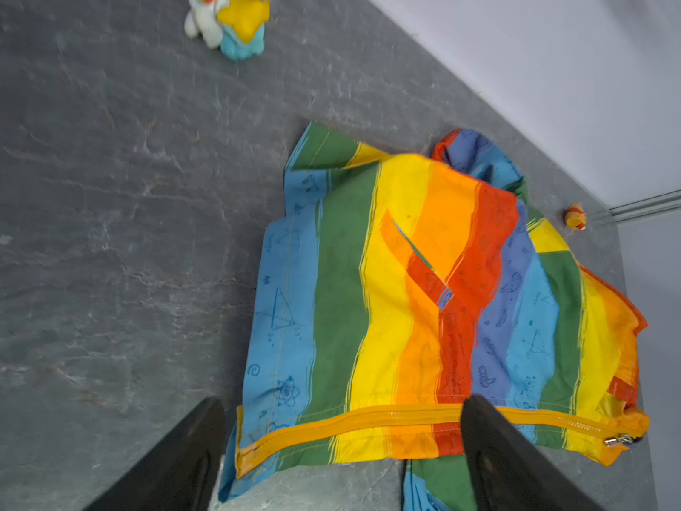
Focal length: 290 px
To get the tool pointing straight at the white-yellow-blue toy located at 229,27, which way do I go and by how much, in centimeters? 8.2 cm to the left and 13.4 cm up
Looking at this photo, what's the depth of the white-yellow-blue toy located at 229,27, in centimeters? 22.7 cm
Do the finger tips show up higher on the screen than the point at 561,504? yes
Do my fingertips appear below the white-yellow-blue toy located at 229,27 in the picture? yes
